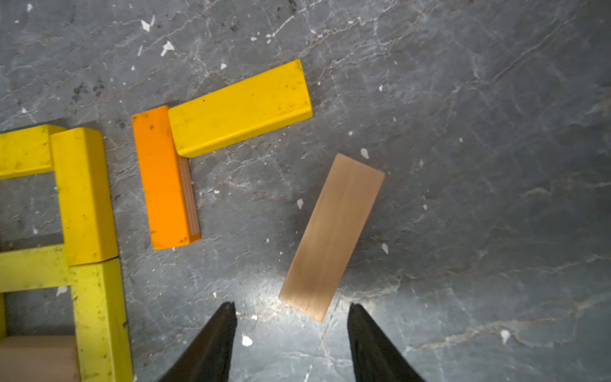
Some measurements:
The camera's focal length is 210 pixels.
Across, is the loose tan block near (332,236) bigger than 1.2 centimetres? yes
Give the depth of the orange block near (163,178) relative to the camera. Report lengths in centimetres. 14.0 centimetres
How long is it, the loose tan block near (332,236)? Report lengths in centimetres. 8.7 centimetres
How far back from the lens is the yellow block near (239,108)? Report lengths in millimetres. 129 millimetres
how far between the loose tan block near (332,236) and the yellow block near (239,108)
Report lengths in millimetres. 90 millimetres
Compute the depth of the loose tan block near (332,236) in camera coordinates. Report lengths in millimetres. 122 millimetres
